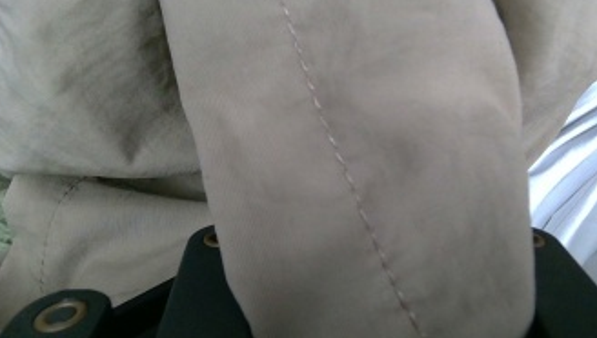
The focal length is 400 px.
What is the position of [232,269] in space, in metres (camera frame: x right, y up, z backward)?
(-0.010, -0.016, -0.063)

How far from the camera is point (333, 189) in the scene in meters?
0.06

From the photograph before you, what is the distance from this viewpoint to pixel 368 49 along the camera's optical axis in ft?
0.21

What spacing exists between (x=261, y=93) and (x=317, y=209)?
2.1 centimetres

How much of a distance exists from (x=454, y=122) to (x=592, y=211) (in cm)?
28.3

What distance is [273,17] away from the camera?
6.6 centimetres

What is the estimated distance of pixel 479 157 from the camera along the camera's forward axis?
5.9 cm

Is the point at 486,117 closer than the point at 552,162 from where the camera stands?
Yes

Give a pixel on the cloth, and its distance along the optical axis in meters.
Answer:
(352, 186), 0.060 meters

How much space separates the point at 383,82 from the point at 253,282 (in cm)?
3.7

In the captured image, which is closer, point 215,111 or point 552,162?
point 215,111

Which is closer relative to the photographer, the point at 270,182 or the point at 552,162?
the point at 270,182

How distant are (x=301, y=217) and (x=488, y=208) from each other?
0.03 metres

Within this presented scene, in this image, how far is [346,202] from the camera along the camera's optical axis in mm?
60

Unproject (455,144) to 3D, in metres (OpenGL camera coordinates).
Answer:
(0.024, 0.004, -0.060)

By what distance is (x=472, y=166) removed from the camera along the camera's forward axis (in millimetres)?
59

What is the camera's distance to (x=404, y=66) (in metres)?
0.06

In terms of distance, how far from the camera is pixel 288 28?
6.6 centimetres
